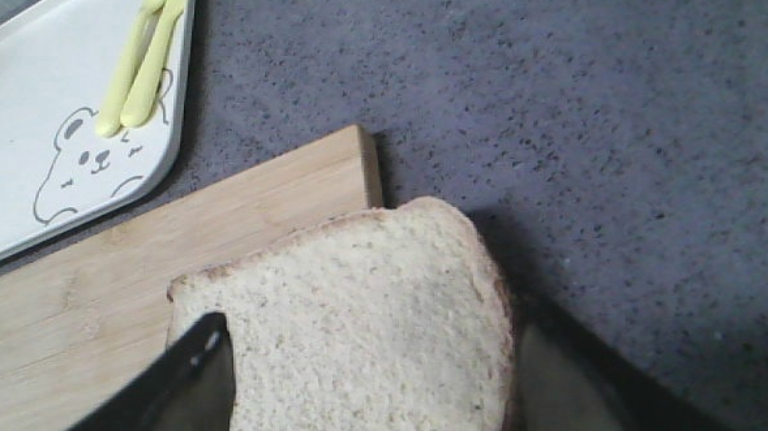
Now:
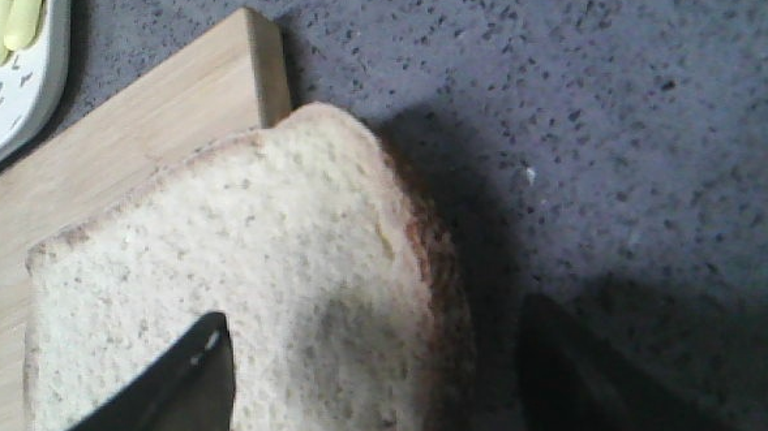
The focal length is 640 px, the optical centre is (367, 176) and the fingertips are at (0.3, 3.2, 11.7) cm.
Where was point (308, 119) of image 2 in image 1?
[421, 206]
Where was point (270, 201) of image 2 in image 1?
[390, 258]
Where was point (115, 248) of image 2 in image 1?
[255, 282]
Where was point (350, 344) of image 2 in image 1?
[451, 356]
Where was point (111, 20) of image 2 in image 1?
[221, 115]
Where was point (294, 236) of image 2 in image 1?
[408, 283]
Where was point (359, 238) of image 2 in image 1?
[458, 287]
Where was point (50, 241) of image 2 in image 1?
[192, 275]
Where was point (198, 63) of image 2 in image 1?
[315, 158]
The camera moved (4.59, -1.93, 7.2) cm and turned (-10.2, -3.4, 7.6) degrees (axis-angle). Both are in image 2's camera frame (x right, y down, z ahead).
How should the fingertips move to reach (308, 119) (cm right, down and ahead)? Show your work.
Match in image 1: (421, 206)
Lens distortion: small
Without the rotation = (421, 206) rotated by (10.2, 3.4, -7.6) degrees = (456, 82)
Parallax in x = 456 - 308 = 148 px
Pixels from centre = 456 - 367 = 89 px
Depth = (focal length × move right - pixels from centre × move ahead) / parallax = (640 × 4.59 - 89 × 7.2) / 148 = (2937.6 - 640.8) / 148 = 2296.8 / 148 = 15.5 cm
Right of the camera = (x - centre x) × depth / focal length = (308 - 367) × 15.5 / 640 = -1.4 cm
Down from the camera = (y - centre y) × depth / focal length = (119 - 176) × 15.5 / 640 = -1.4 cm
From the fingertips = (right, down, depth) - fingertips = (-1.4, -1.4, 15.5) - (0.3, 3.2, 11.7) = (-1.7, -4.6, 3.8) cm
Between the fingers? no
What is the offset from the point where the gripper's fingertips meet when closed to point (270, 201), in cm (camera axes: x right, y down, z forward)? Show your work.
Match in image 1: (390, 258)
Lens distortion: small
Without the rotation = (390, 258) rotated by (10.2, 3.4, -7.6) degrees = (431, 138)
Parallax in x = 431 - 270 = 161 px
Pixels from centre = 431 - 367 = 64 px
Depth = (focal length × move right - pixels from centre × move ahead) / parallax = (640 × 4.59 - 64 × 7.2) / 161 = (2937.6 - 460.8) / 161 = 2476.8 / 161 = 15.4 cm
Right of the camera = (x - centre x) × depth / focal length = (270 - 367) × 15.4 / 640 = -2.3 cm
Down from the camera = (y - centre y) × depth / focal length = (201 - 176) × 15.4 / 640 = 0.6 cm
From the fingertips = (right, down, depth) - fingertips = (-2.3, 0.6, 15.4) - (0.3, 3.2, 11.7) = (-2.6, -2.6, 3.7) cm
Between the fingers? no
